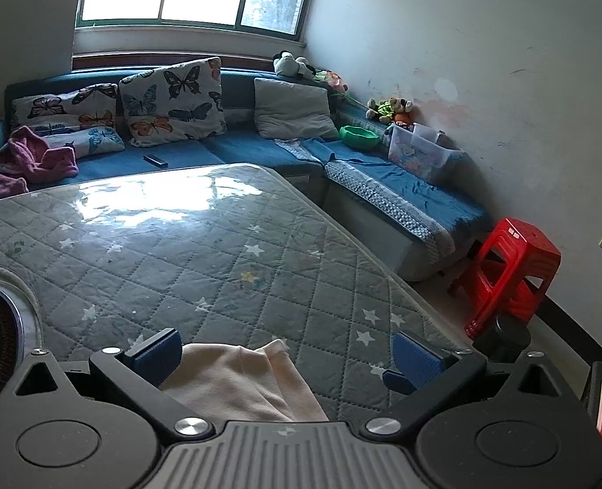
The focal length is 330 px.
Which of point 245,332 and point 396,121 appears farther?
point 396,121

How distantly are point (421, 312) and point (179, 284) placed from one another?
327 mm

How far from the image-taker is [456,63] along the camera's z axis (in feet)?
5.849

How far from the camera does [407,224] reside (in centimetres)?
150.7

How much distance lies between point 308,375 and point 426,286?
1.539 metres

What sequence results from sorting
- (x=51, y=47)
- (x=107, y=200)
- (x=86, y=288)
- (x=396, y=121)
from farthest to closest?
(x=396, y=121), (x=51, y=47), (x=107, y=200), (x=86, y=288)

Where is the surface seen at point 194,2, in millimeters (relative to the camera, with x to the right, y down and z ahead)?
(-882, -2082, 2143)

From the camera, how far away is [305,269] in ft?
1.503

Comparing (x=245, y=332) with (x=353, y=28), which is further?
(x=353, y=28)

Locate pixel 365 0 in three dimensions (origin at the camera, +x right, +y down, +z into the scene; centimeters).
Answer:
(56.3, -206.6, 217.4)

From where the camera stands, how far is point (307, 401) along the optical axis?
0.276 meters

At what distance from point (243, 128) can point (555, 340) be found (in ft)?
8.040

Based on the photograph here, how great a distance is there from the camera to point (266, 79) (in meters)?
2.054

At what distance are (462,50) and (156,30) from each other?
2.244 metres

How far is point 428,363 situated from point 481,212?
1976 mm

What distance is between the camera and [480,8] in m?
1.488

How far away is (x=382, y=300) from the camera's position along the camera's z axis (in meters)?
0.441

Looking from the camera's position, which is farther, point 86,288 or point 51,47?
point 51,47

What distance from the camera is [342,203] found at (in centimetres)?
183.3

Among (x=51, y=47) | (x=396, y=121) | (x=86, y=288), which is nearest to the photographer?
(x=86, y=288)

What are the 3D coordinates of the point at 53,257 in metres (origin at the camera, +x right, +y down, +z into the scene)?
(-0.330, 0.015, 0.349)

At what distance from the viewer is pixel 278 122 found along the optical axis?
6.867 feet

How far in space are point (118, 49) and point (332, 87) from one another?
1730mm
